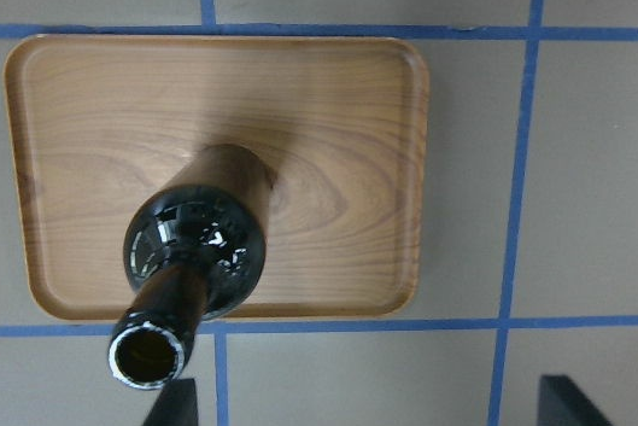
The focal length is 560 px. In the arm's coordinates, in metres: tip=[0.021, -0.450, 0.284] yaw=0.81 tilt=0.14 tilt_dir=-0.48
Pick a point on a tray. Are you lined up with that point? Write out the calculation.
Tray: at (112, 112)
Where the gripper would land: (322, 177)
Offset right in the image ≈ -0.157 m
Offset up in the image ≈ 0.053 m
Image right, in the arm's axes = (cos(yaw), sin(yaw)) = (cos(0.81), sin(0.81)) = (0.689, 0.724)
Image up, in the arm's axes = (-sin(yaw), cos(yaw)) = (-0.724, 0.689)
Move = offset right × image right + offset up × image up = -0.157 × (0.689, 0.724) + 0.053 × (-0.724, 0.689) = (-0.147, -0.077) m
New position = tip + move = (0.021, -0.450) + (-0.147, -0.077) = (-0.126, -0.527) m
Length of the move = √((-0.147)² + (-0.077)²) = 0.166 m
Lined up (within 0.02 m)? 0.166 ≥ 0.02, so no
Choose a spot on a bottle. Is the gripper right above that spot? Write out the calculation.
Bottle: at (194, 239)
Where the gripper would land: (322, 177)
Offset right in the image ≈ -0.068 m
Offset up in the image ≈ 0.008 m (as if seen from straight overhead; perspective puts the point's pixel below the landing spot)
Image right, in the arm's axes = (cos(yaw), sin(yaw)) = (cos(0.81), sin(0.81)) = (0.689, 0.724)
Image up, in the arm's axes = (-sin(yaw), cos(yaw)) = (-0.724, 0.689)
Move = offset right × image right + offset up × image up = -0.068 × (0.689, 0.724) + 0.008 × (-0.724, 0.689) = (-0.053, -0.044) m
New position = tip + move = (0.021, -0.450) + (-0.053, -0.044) = (-0.032, -0.494) m
Length of the move = √((-0.053)² + (-0.044)²) = 0.069 m
Lined up (within 0.02 m)? 0.069 ≥ 0.02, so no
